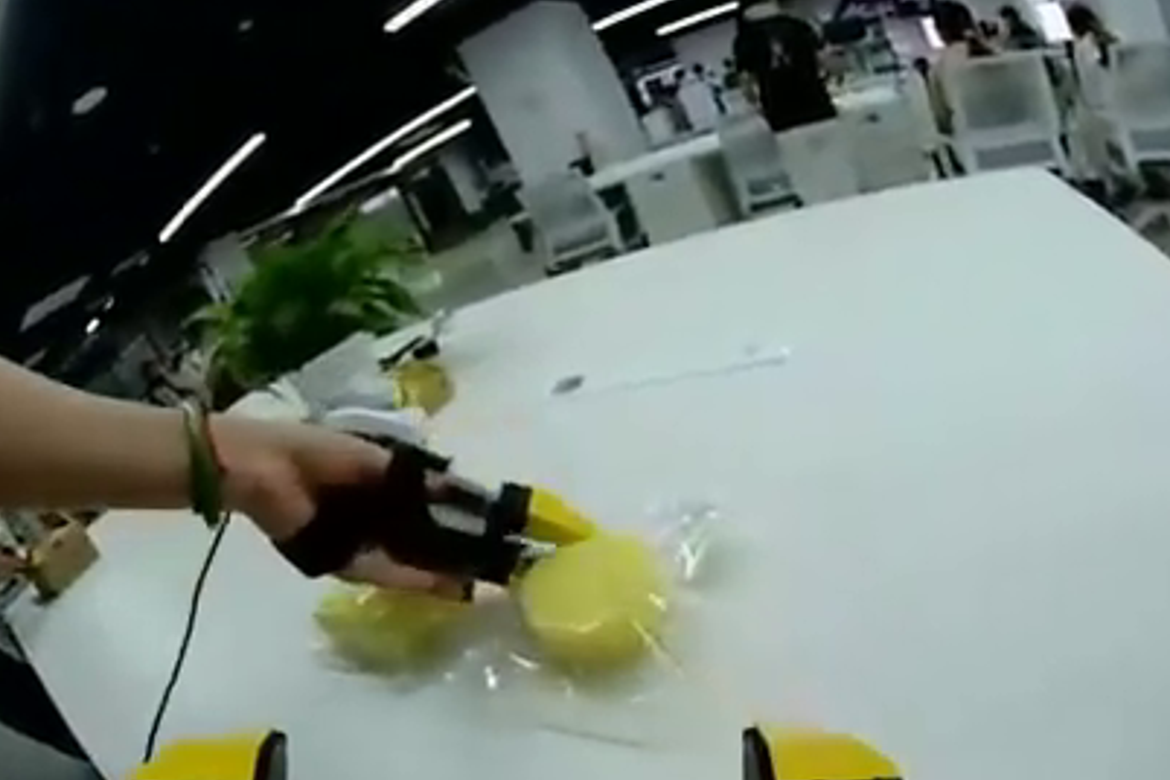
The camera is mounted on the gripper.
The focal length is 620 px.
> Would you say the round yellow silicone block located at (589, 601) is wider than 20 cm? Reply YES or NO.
NO
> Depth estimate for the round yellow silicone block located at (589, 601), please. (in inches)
12.2 in
